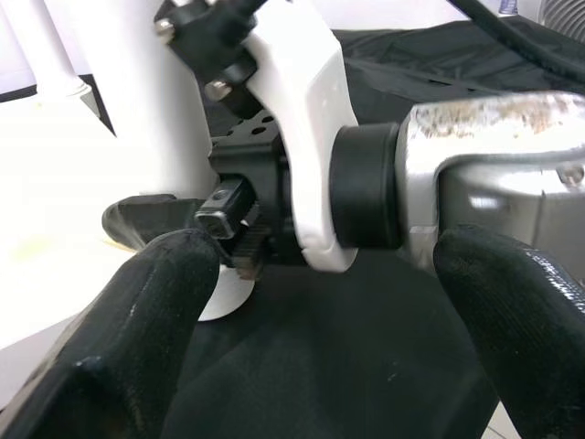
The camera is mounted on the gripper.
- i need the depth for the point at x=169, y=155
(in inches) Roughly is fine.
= 6
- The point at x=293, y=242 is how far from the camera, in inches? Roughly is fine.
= 5
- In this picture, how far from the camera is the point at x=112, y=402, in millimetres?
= 57
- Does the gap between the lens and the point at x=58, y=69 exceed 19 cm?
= Yes
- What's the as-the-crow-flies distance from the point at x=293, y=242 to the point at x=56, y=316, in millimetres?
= 109
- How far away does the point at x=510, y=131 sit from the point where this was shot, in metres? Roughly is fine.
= 0.10
